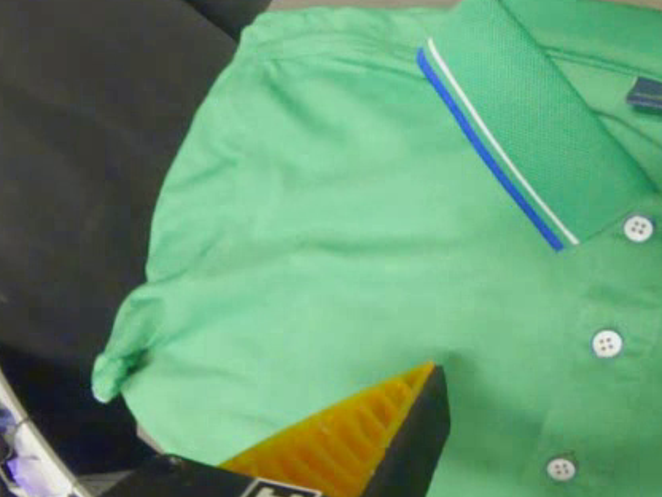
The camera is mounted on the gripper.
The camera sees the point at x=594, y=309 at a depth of 0.125 m.
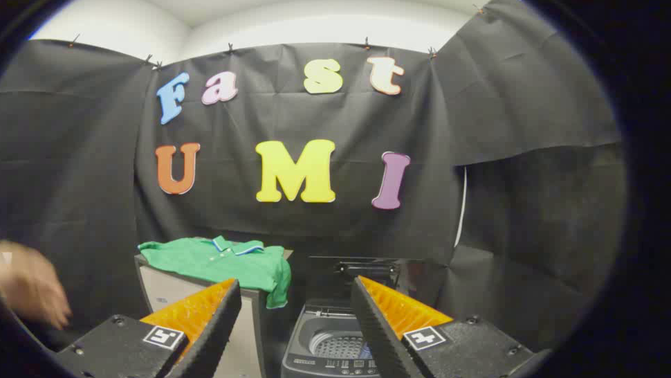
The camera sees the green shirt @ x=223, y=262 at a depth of 0.473 m.
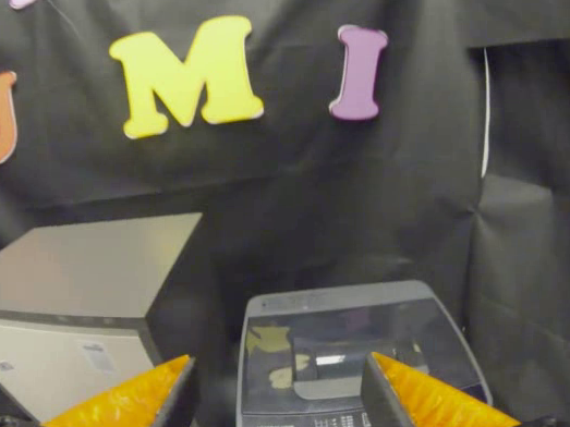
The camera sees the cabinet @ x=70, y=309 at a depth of 0.285 m.
